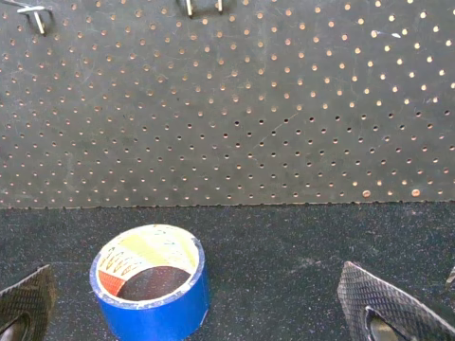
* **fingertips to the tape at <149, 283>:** 208 mm
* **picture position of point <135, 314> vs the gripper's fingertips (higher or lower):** lower
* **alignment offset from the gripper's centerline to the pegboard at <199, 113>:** left: 3 mm, down: 26 mm
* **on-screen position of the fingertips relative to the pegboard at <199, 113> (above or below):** below
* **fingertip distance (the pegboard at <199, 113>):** 250 mm
